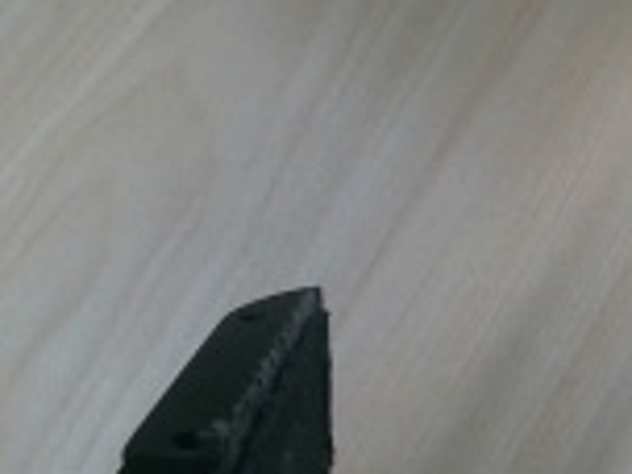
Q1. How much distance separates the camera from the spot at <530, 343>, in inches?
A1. about 7.1in

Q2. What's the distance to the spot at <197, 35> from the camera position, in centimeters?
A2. about 21.5cm

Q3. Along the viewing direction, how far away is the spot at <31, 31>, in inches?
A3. about 8.8in

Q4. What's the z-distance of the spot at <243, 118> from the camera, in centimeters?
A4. about 20.7cm

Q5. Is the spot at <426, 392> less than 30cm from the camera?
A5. yes

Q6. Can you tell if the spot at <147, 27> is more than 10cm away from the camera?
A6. yes

